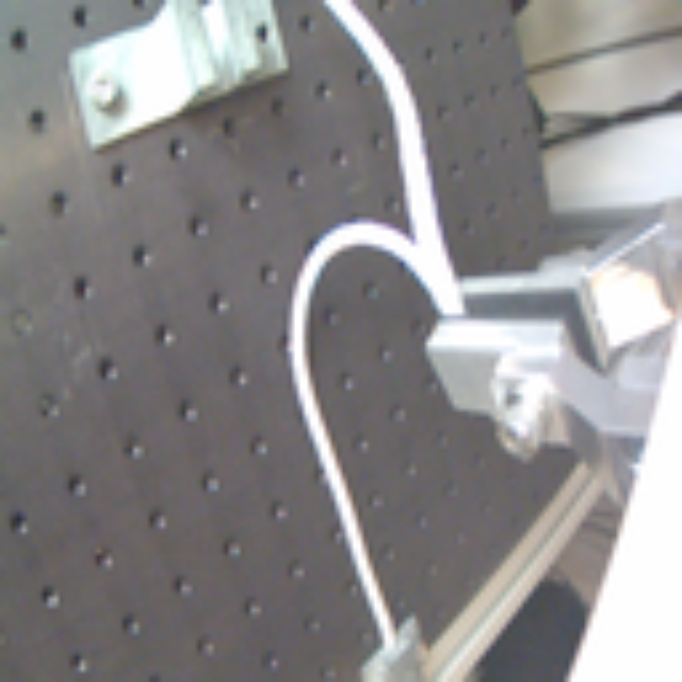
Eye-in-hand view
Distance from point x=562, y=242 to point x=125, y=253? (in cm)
About 97.3 cm apart.
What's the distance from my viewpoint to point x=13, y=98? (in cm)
17.6 cm or so.
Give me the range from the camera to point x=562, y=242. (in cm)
Approximately 102.4 cm.
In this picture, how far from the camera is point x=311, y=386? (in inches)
Maybe 10.0 in.
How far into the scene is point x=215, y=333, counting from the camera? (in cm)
It's about 22.7 cm away.
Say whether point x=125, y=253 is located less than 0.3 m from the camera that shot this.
yes
